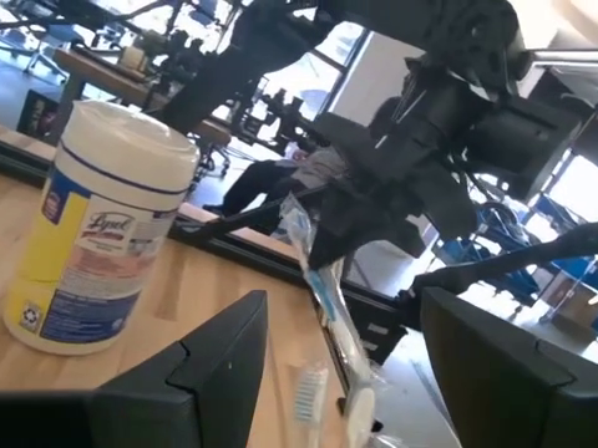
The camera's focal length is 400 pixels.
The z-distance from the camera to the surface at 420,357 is 2.775m.
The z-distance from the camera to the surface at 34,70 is 4.146m.
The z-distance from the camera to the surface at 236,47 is 0.493m.
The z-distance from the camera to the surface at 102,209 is 0.319m.
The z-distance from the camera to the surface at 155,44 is 2.058m.
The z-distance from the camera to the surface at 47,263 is 0.333m.
